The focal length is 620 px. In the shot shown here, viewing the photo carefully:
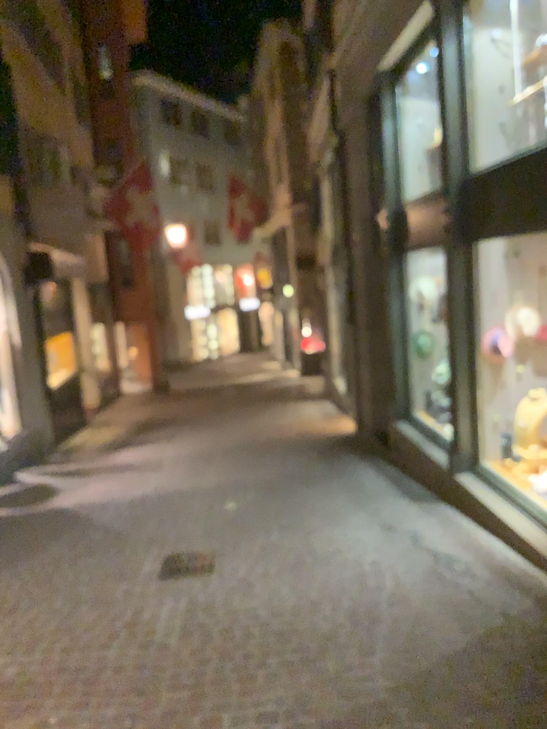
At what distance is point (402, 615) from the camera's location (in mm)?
3229

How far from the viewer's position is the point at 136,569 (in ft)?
13.8

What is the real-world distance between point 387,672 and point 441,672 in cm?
23

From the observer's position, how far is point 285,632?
3178 mm

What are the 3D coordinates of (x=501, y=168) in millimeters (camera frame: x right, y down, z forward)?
(1489, -1226, 4062)

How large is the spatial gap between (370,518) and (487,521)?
875 mm

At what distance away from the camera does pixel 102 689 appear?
9.32 feet

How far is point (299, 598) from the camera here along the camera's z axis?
355 cm

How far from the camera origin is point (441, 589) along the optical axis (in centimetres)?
348

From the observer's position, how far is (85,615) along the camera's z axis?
3590 millimetres

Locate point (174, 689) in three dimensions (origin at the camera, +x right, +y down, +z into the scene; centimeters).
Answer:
(-44, 149, 279)

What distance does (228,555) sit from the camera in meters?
4.34

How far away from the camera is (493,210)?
13.7ft

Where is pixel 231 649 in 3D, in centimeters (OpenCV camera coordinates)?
(-20, 144, 307)
